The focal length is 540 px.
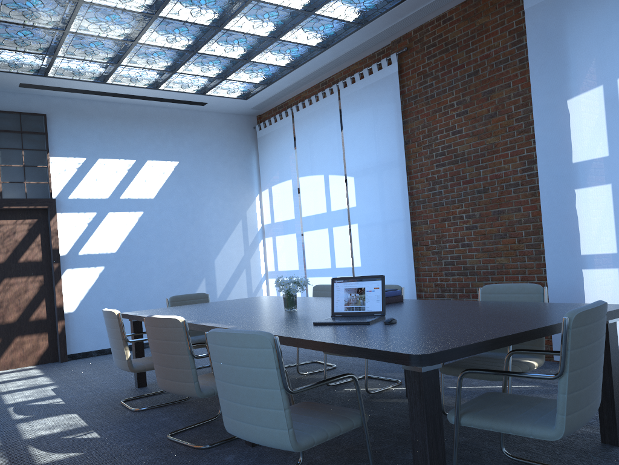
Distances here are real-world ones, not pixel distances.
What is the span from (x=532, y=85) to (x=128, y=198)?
6.20m

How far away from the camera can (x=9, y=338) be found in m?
7.69

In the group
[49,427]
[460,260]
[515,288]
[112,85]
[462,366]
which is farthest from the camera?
[112,85]

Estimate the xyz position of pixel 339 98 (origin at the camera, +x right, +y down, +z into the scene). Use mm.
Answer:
(451, -2342, 8077)

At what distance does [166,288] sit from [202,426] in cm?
510

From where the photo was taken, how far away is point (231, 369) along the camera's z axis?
2.60 metres

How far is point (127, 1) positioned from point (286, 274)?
511 cm

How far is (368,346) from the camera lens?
2.47 meters

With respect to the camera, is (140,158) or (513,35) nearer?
(513,35)

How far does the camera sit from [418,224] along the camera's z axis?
22.5ft

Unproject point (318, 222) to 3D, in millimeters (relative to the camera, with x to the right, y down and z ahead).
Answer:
(140, -500, 8539)

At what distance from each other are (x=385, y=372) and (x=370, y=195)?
278cm

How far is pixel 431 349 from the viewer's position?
2.26 metres

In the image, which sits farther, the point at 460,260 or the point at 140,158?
the point at 140,158

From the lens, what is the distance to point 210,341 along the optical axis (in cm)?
272

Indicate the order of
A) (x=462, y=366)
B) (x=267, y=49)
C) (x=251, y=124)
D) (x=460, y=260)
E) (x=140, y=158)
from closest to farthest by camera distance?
(x=462, y=366) → (x=460, y=260) → (x=267, y=49) → (x=140, y=158) → (x=251, y=124)

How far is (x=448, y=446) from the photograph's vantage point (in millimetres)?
3339

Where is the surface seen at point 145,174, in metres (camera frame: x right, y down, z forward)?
(-2.71, -1.31, 8.87)

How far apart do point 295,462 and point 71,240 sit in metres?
6.23

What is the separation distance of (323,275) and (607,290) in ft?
14.4

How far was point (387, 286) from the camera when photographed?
5201mm

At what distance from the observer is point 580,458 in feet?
9.86
